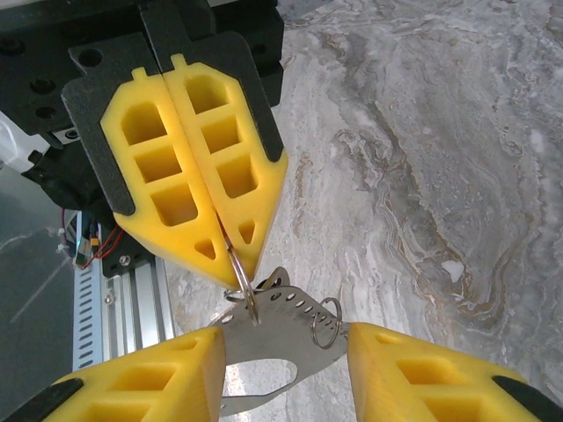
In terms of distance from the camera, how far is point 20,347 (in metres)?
0.424

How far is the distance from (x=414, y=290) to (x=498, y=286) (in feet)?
0.238

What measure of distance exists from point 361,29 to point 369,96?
0.159 meters

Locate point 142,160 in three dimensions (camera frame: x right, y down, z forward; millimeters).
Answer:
(-38, -14, 93)

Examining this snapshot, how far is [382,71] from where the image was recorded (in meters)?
0.492

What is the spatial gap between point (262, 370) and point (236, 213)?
0.278 metres

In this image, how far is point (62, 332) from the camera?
0.418 metres

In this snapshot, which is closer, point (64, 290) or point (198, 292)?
point (198, 292)

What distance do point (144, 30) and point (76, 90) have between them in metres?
0.028

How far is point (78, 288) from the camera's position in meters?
0.446

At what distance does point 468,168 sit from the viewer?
378 mm

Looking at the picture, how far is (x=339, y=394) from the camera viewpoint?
0.988 ft

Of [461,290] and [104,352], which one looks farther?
[104,352]

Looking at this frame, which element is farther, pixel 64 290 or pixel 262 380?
pixel 64 290

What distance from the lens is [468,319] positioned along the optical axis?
0.996ft

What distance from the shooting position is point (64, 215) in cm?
52.7

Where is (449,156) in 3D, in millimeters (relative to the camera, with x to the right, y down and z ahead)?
(191, -62, 391)
